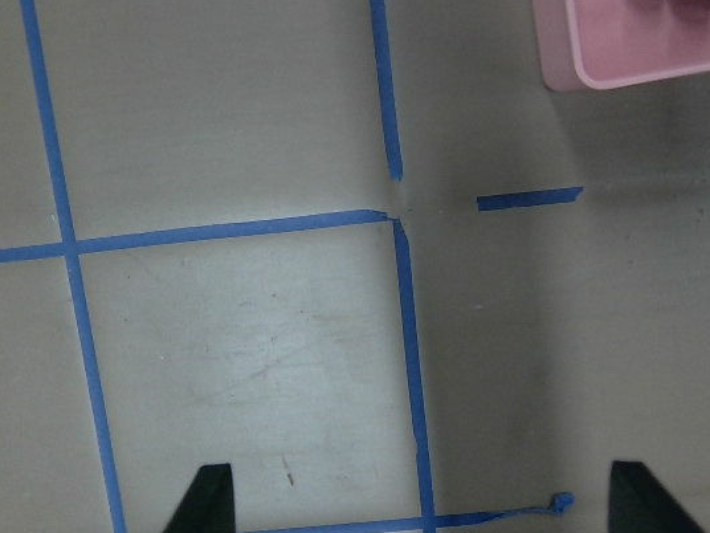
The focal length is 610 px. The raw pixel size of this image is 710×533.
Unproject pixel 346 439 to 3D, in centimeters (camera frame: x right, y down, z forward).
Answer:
(-0.6, 13.1, 46.9)

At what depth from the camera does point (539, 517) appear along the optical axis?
47.1 cm

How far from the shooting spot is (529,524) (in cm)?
47.2

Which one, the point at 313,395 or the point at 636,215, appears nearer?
the point at 636,215

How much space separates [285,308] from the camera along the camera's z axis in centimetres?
45.3

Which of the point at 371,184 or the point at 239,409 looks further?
the point at 239,409

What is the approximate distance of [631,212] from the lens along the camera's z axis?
1.392ft

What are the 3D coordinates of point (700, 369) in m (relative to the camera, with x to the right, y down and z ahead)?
(0.253, 0.075, 0.442)

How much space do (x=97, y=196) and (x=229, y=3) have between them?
0.166 m

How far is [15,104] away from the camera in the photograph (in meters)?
0.437

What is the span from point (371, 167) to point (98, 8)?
21.6 centimetres

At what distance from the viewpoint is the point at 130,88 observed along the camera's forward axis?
43.0 cm

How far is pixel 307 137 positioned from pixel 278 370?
17.3 centimetres

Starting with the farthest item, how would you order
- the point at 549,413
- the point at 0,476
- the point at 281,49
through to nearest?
the point at 0,476 → the point at 549,413 → the point at 281,49

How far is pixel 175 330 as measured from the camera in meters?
0.461

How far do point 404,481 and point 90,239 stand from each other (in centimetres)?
29.5

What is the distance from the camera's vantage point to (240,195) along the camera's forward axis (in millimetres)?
439

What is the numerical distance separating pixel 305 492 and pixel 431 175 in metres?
0.259

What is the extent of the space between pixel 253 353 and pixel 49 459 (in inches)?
7.19

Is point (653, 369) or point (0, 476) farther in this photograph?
point (0, 476)

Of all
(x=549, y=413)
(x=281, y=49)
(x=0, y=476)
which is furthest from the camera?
(x=0, y=476)

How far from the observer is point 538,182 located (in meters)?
0.425

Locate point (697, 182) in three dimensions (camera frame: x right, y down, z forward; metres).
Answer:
(0.240, -0.059, 0.418)
